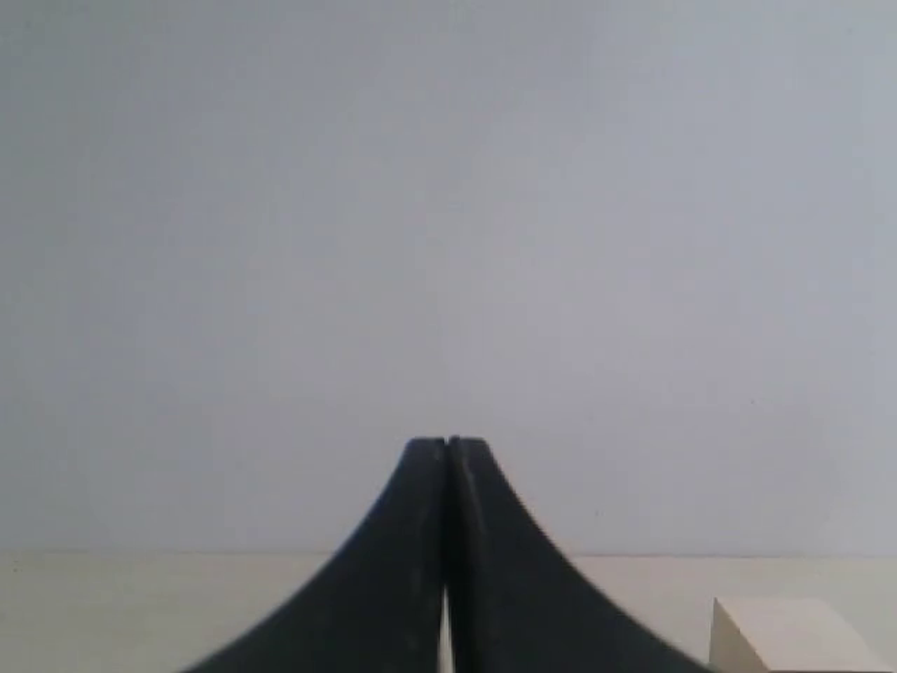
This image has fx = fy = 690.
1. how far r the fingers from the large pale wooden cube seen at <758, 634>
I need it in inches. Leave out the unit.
16.7
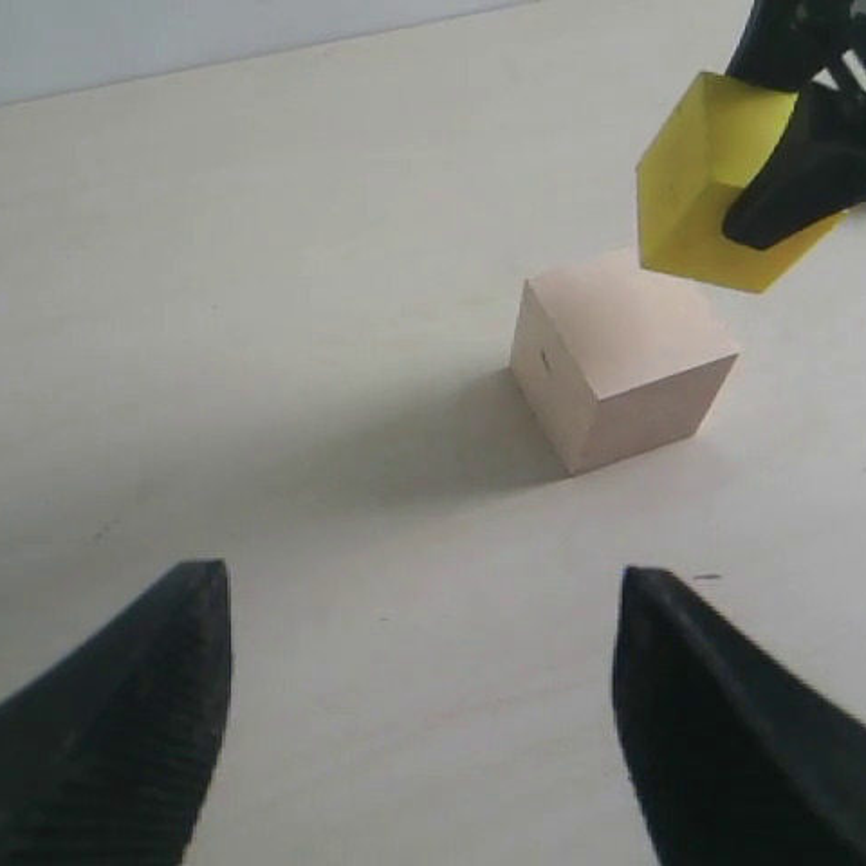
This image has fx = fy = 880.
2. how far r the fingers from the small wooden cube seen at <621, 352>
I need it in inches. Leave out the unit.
12.8
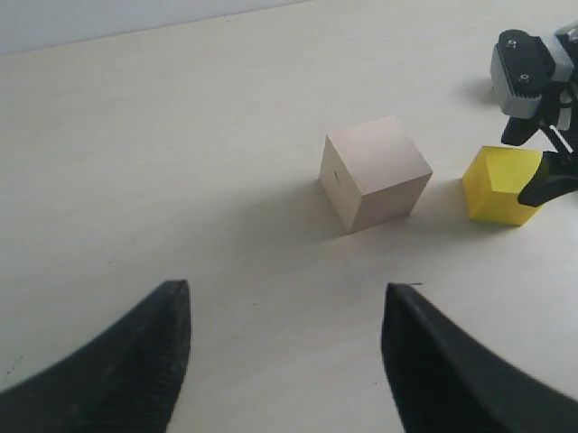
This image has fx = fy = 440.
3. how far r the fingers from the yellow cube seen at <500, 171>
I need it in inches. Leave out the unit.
16.0
